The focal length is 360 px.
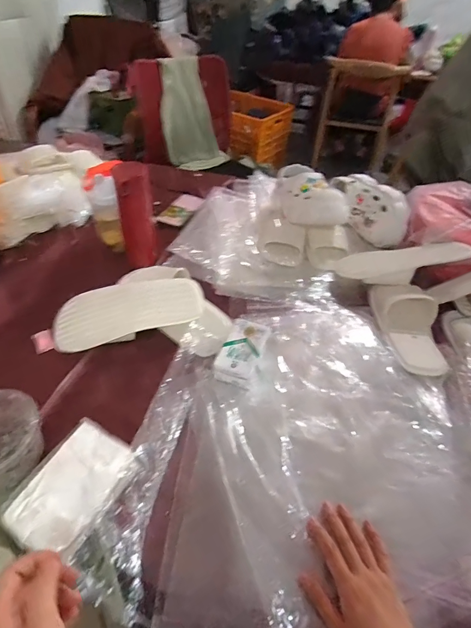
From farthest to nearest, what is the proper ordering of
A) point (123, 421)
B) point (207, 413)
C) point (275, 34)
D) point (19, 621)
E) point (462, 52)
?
point (275, 34)
point (462, 52)
point (123, 421)
point (207, 413)
point (19, 621)

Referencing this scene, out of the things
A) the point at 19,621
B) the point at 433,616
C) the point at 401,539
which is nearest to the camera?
the point at 19,621

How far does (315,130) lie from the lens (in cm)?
214.3

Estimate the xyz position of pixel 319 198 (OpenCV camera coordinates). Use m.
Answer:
(0.173, -0.241, 0.746)

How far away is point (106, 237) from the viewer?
0.77 m

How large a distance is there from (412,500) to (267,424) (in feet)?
0.68

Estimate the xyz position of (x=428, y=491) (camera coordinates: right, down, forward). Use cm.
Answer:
(25.3, 23.1, 48.6)

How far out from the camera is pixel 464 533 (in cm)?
45.6

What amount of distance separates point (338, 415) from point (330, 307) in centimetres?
22.5

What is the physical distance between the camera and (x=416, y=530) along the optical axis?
46.1 centimetres

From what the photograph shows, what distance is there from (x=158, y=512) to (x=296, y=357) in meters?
0.30

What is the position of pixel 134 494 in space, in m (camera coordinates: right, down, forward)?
(-0.121, 0.215, 0.446)

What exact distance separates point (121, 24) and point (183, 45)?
722 millimetres

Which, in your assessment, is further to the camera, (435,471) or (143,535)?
(435,471)

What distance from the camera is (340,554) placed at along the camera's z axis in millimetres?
424

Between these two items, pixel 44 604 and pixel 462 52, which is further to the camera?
pixel 462 52

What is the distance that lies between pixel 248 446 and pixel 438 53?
8.049 ft

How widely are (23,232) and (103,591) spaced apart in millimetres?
780

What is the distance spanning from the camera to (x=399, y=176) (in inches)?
53.13

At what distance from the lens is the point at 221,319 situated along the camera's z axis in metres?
0.65

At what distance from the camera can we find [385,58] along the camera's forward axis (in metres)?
1.81

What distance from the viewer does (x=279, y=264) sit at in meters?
0.76

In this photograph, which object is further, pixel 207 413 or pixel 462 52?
pixel 462 52
